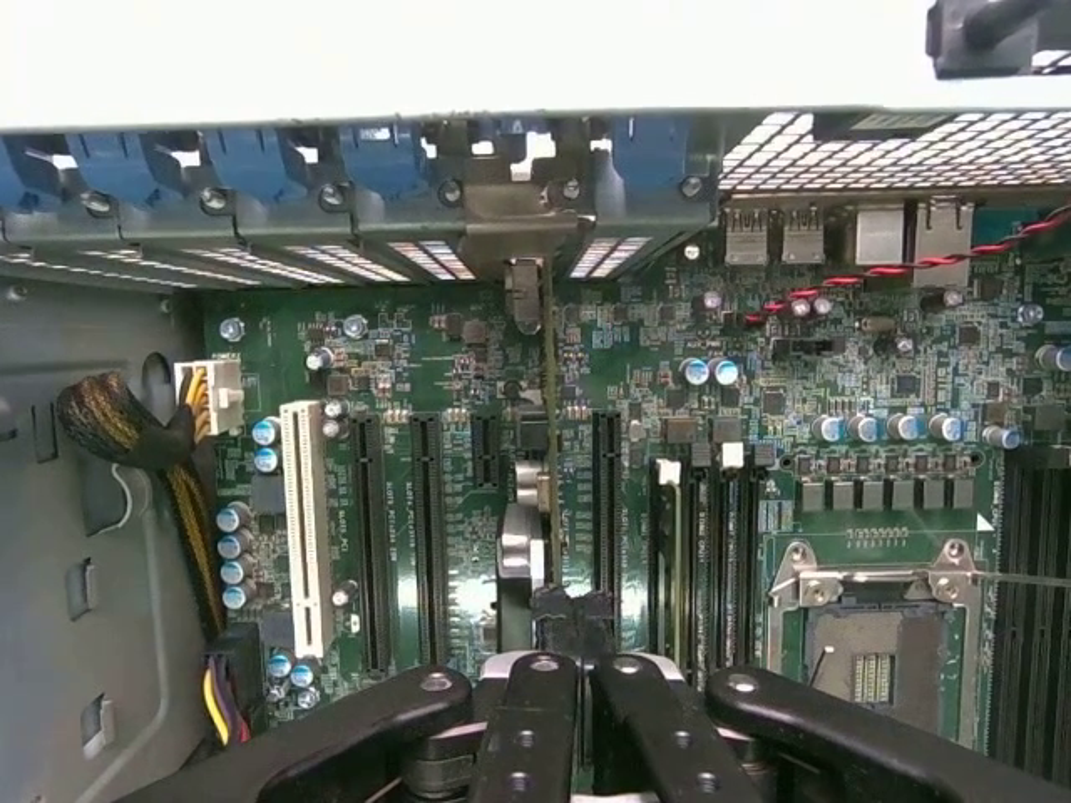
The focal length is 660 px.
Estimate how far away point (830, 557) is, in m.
0.230
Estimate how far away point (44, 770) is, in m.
0.157
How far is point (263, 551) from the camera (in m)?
0.229
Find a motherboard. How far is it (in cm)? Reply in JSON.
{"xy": [772, 492], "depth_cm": 22.8}
